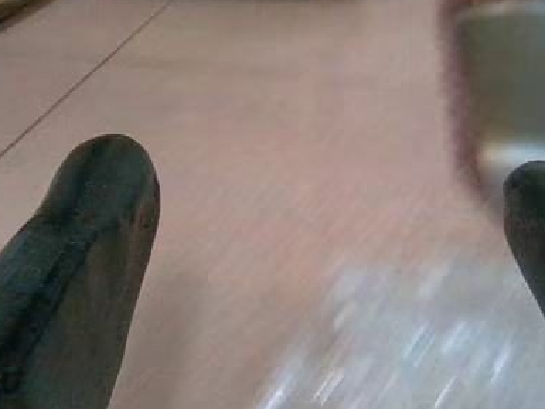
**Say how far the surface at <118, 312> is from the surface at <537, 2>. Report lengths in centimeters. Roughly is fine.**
43

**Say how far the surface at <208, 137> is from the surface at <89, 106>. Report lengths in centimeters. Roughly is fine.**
6

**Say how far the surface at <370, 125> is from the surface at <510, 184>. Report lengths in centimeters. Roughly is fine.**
15

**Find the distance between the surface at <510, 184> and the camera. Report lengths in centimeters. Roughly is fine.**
10

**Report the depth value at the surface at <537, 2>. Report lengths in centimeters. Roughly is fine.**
41

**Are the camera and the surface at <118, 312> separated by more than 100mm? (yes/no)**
no

